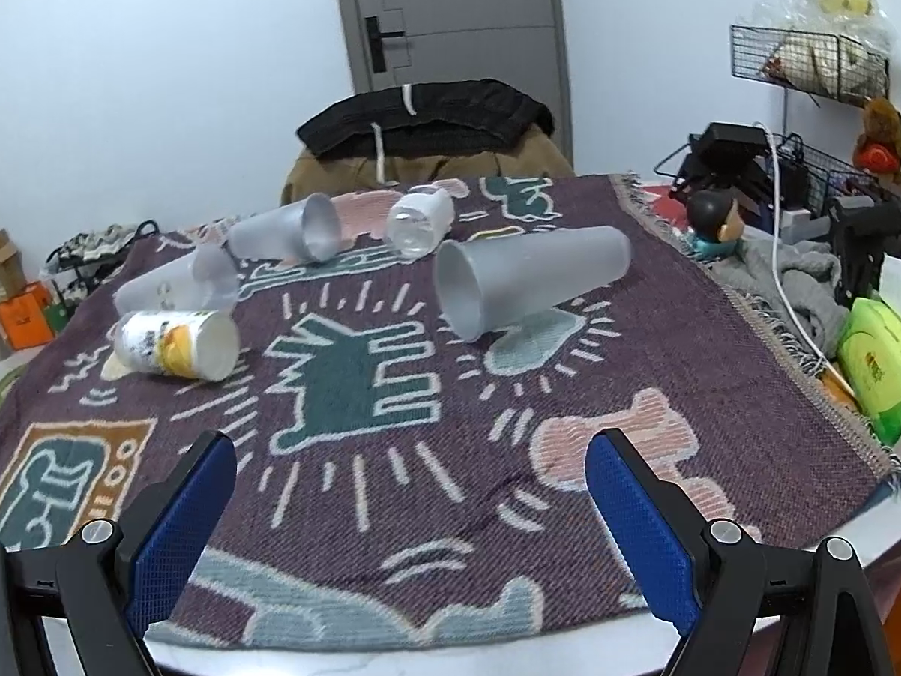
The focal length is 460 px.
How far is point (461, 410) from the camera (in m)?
0.33
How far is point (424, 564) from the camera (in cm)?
22.8
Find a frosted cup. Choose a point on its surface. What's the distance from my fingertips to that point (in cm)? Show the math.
Where the fingertips would meet: pixel (413, 434), depth ≈ 12.9 cm
Frosted cup: pixel (531, 276), depth ≈ 36.7 cm
Ahead = object depth - fingertip depth = 36.7 - 12.9 = 23.8 cm
Right of the fingertips ≈ 9.7 cm
Down from the fingertips ≈ -6.2 cm
Straight-line distance = √(ahead² + right² + down²) = √(23.8² + 9.7² + (-6.2)²) = 26.4 cm
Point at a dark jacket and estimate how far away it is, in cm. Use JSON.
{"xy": [426, 122], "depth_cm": 82.8}
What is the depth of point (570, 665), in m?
0.17
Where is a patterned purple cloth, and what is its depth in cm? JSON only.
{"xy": [403, 467], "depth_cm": 29.2}
